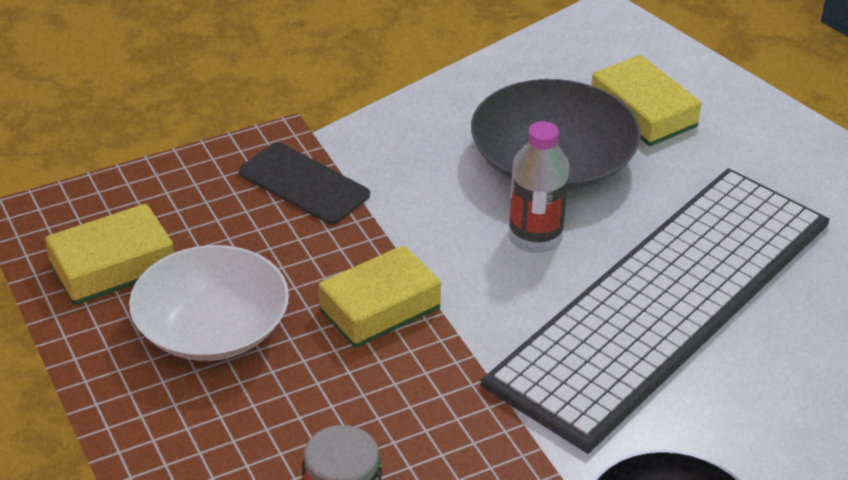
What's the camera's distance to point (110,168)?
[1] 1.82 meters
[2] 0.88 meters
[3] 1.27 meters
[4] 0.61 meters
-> 1
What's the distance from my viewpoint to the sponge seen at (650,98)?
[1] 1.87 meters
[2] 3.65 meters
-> 1
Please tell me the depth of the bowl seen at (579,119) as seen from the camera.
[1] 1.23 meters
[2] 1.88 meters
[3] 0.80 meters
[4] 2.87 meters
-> 2
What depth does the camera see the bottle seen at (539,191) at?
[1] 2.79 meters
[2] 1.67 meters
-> 2
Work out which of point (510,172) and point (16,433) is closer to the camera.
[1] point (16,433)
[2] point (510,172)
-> 2
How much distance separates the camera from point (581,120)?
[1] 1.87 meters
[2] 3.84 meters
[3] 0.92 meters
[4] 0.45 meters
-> 1
